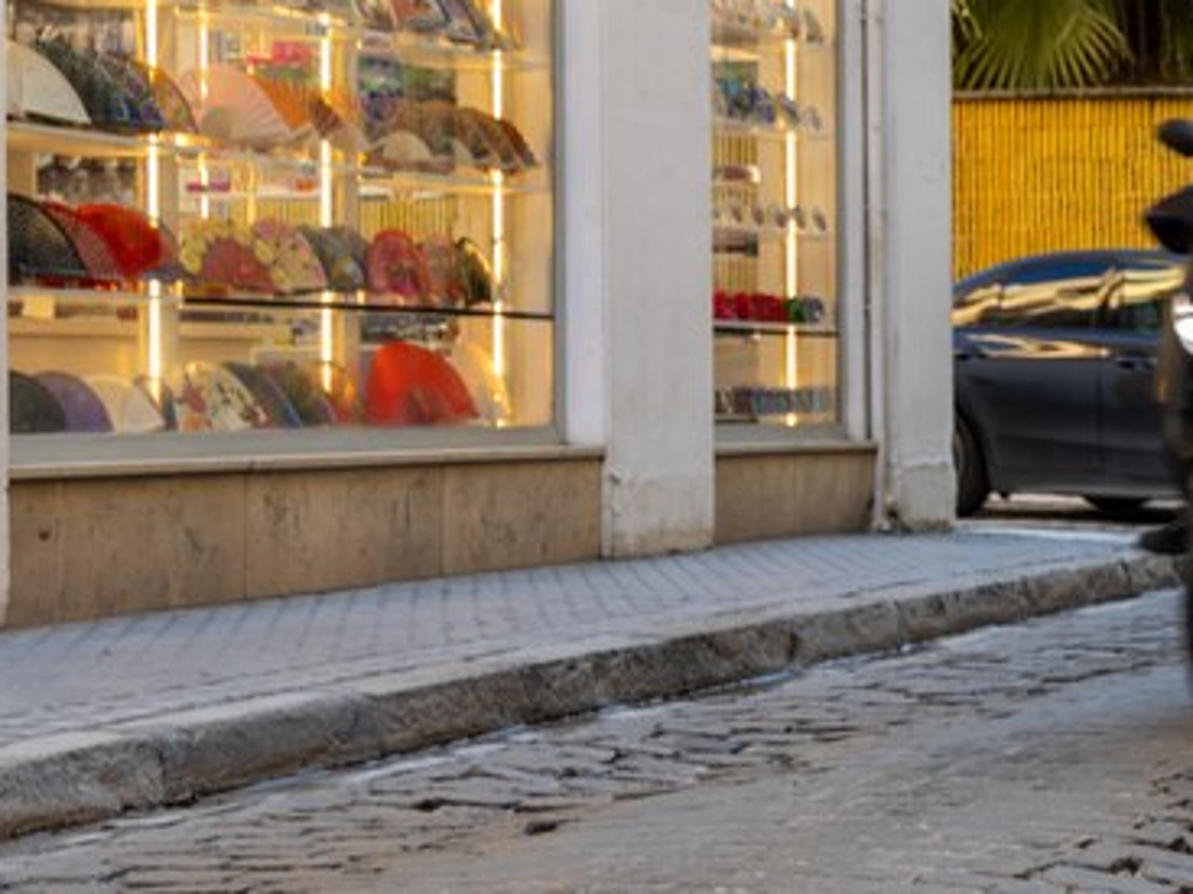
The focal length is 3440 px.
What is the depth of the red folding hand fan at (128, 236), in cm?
1189.8
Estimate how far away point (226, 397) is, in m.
12.219
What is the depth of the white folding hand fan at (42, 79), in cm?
1126.6
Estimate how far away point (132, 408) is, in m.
11.719
